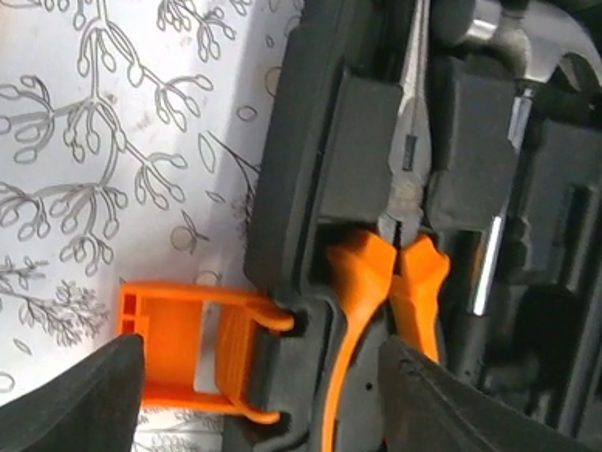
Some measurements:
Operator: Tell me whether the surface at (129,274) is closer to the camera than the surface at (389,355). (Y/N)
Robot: N.
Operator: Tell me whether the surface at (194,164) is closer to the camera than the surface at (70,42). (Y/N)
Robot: N.
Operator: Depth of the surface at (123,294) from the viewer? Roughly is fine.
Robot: 16 centimetres.
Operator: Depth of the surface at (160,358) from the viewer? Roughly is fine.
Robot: 17 centimetres.
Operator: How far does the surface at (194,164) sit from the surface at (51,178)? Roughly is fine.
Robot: 4 centimetres.
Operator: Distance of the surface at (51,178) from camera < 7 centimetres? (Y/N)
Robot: N.
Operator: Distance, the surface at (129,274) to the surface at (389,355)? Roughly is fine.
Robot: 8 centimetres.
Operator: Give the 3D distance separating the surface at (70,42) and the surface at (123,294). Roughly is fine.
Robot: 7 centimetres.
